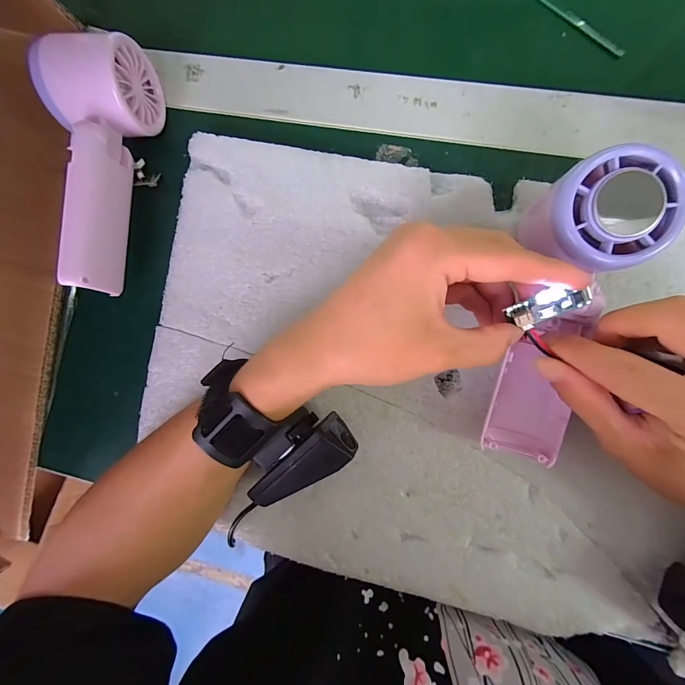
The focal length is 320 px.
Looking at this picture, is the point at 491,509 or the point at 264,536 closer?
the point at 491,509

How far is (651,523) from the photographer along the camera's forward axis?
0.20 metres

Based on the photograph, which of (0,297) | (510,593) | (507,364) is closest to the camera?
(507,364)

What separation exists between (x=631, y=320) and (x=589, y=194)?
62 mm

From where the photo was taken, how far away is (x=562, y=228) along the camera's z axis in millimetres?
159

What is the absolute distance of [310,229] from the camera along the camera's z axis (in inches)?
8.85

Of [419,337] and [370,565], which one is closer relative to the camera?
[419,337]

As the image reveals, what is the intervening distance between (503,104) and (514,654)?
343 mm

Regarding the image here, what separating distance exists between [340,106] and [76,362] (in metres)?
0.28

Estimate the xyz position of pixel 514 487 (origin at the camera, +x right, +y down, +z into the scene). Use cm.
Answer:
(11.2, 9.4, 21.1)

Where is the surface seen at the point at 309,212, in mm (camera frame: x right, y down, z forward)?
(-23, -90, 224)

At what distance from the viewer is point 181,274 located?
239 mm

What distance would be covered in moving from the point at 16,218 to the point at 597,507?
1.588ft

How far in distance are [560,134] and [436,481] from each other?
0.24 metres

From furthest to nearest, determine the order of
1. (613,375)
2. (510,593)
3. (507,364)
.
(510,593), (507,364), (613,375)

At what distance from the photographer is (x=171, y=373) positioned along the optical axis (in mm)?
237

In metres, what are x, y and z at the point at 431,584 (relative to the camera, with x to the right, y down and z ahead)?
(0.059, 0.161, 0.216)

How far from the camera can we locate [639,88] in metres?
0.57

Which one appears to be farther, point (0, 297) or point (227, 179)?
point (0, 297)

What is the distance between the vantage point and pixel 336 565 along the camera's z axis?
227 millimetres

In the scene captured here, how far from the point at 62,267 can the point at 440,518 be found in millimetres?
288

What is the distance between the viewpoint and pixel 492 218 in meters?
0.21

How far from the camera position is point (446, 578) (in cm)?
21.4
